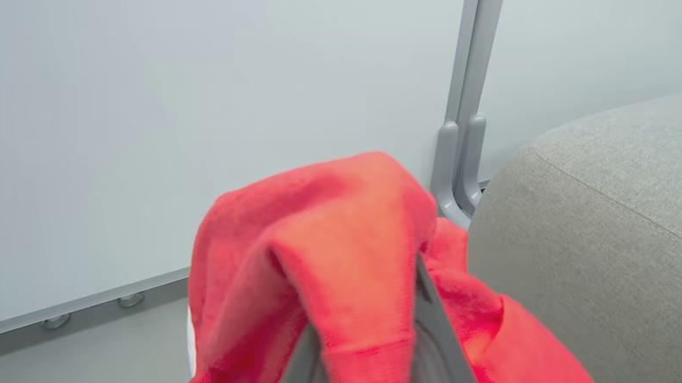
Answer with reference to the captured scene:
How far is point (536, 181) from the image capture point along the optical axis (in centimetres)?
48.1

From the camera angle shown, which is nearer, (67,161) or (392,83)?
(67,161)

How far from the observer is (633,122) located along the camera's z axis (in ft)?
1.682

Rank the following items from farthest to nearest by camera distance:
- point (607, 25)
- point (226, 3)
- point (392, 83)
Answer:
point (607, 25) > point (392, 83) > point (226, 3)

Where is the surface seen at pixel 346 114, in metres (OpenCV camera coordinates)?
(0.009, -0.119, 0.681)

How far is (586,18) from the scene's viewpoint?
81.0 cm

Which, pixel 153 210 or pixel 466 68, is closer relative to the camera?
pixel 153 210

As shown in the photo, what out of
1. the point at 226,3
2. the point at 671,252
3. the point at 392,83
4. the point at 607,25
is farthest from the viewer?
the point at 607,25

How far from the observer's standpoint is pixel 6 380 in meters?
0.571

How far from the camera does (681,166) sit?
0.416 meters

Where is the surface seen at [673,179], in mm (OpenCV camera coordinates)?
(332, -14, 402)

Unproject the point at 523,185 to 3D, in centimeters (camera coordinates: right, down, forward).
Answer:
(21.5, -0.8, 49.2)

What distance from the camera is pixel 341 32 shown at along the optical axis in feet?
2.022

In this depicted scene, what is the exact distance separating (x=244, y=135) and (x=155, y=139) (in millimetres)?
116

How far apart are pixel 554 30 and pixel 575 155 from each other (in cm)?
42.5

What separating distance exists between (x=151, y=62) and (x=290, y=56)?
173 millimetres

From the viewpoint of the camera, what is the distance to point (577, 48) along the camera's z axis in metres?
0.837

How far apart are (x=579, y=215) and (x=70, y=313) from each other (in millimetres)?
749

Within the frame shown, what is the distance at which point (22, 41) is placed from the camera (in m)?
0.467

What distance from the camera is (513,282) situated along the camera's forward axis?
1.631 ft

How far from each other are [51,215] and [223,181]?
8.74 inches

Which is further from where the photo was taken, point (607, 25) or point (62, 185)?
point (607, 25)

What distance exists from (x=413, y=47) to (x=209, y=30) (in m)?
0.302
